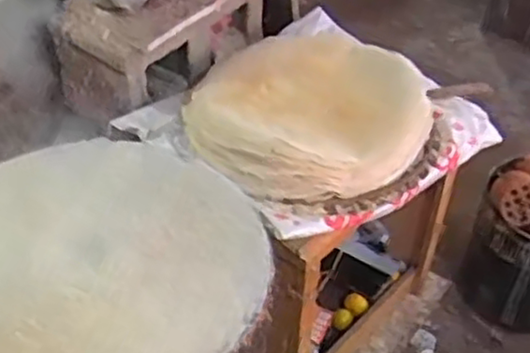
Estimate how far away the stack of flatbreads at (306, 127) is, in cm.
115.3
